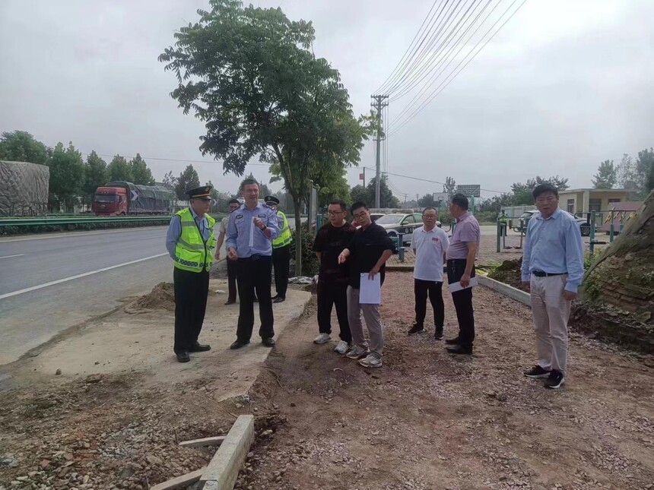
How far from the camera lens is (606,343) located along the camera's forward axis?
5344mm

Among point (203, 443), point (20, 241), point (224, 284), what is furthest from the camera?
point (20, 241)

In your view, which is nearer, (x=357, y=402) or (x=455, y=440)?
(x=455, y=440)

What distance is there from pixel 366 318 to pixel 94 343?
3.21 m

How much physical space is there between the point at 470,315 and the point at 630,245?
8.57 feet

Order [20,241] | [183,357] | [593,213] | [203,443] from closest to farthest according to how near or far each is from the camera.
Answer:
[203,443]
[183,357]
[593,213]
[20,241]

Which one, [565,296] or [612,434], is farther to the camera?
[565,296]

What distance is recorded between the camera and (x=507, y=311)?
721 centimetres

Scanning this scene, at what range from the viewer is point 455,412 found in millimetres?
3617

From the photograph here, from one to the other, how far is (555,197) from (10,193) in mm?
36098

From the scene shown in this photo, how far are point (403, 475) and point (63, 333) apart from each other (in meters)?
4.96

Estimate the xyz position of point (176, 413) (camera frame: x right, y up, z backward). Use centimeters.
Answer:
(-108, -122, -333)

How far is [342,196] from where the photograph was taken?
32.9 m

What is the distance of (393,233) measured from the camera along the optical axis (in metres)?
17.2

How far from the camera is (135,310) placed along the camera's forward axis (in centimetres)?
698

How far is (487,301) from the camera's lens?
8023 mm

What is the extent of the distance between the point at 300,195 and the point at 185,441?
736cm

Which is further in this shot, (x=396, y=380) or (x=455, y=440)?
(x=396, y=380)

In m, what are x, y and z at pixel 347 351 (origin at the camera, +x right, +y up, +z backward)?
(0.22, -1.14, -4.95)

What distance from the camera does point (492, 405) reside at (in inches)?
147

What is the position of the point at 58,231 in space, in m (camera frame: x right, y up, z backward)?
(-13.87, 0.71, -23.88)

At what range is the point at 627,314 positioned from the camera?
5.33 metres

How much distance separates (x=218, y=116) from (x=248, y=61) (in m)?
1.31
